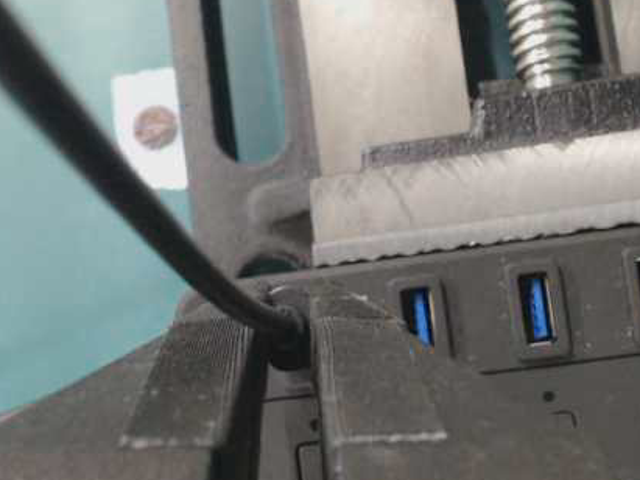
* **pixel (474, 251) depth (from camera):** 7.2 in.
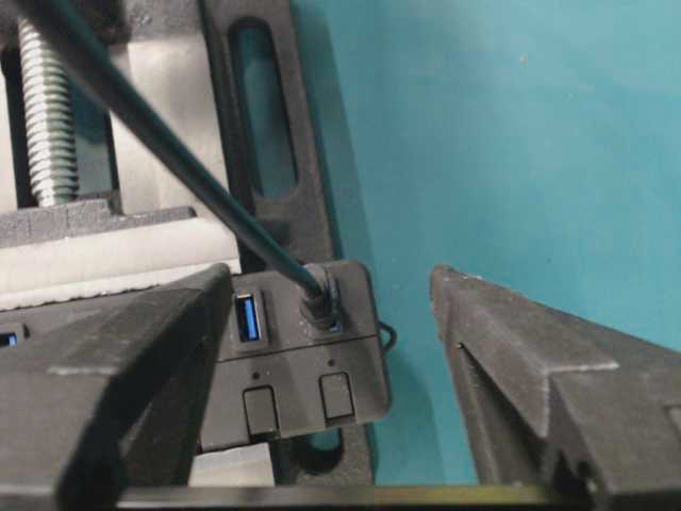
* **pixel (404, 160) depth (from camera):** 10.0 in.
